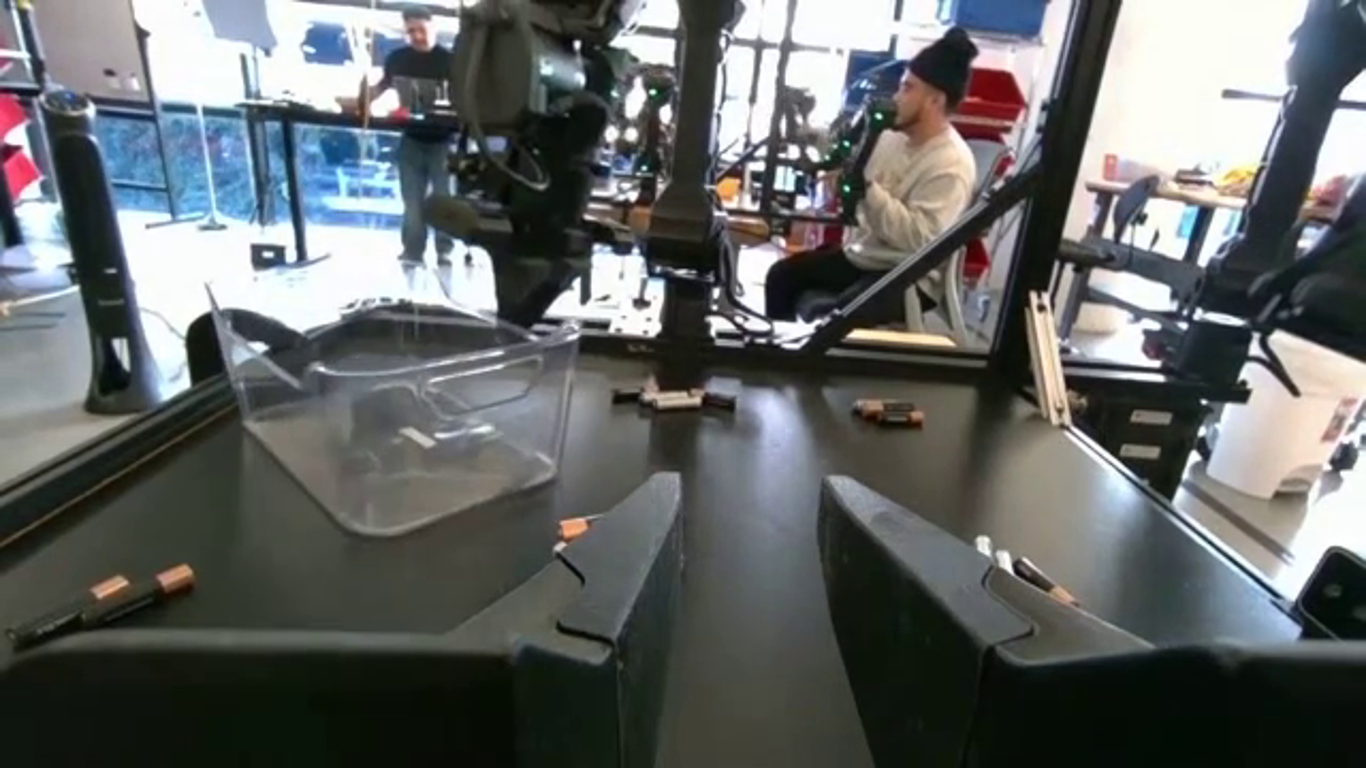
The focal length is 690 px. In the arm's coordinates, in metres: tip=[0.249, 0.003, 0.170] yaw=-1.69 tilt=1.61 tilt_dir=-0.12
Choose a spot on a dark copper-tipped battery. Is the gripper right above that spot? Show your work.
Dark copper-tipped battery: at (58, 621)
Where the gripper would land: below the image
Offset right in the image ≈ -0.299 m
Offset up in the image ≈ 0.177 m
Image right, in the arm's axes = (cos(yaw), sin(yaw)) = (cos(-1.69), sin(-1.69)) = (-0.119, -0.993)
Image up, in the arm's axes = (-sin(yaw), cos(yaw)) = (0.993, -0.119)
Move = offset right · image right + offset up · image up = -0.299 · (-0.119, -0.993) + 0.177 · (0.993, -0.119) = (0.211, 0.276) m
Goal = tip + move = (0.249, 0.003) + (0.211, 0.276) = (0.460, 0.279) m
Distance to move = √(0.211² + 0.276²) = 0.347 m
Lined up (within 0.02 m)? 0.347 ≥ 0.02, so no
